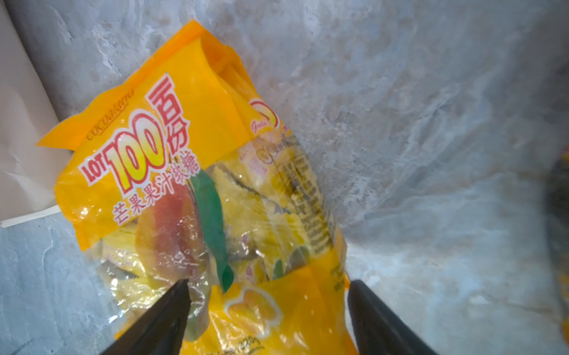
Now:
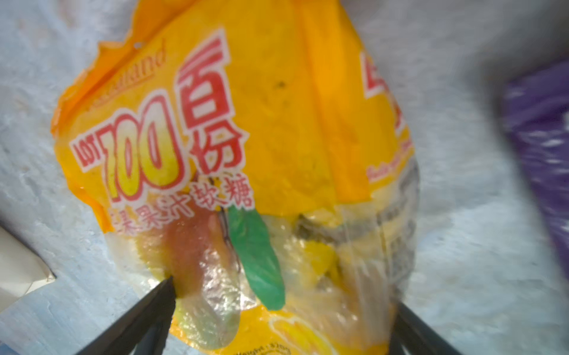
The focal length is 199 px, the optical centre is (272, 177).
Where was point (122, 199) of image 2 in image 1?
moved
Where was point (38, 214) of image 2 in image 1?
hidden
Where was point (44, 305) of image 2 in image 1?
[42, 246]
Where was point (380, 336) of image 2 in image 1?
moved
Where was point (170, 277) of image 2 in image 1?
moved
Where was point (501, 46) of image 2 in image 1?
out of view
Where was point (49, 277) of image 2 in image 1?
hidden
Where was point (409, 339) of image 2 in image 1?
on the gripper
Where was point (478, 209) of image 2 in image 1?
out of view
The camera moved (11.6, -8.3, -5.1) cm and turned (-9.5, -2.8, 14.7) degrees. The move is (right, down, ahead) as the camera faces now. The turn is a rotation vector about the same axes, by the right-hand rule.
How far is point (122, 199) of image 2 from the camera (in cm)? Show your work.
Match in image 1: it moved, so can't triangulate
Depth by eye ≈ 8.3 cm
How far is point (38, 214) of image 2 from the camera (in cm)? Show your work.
Match in image 1: hidden, so can't triangulate
Depth by eye ≈ 18.6 cm
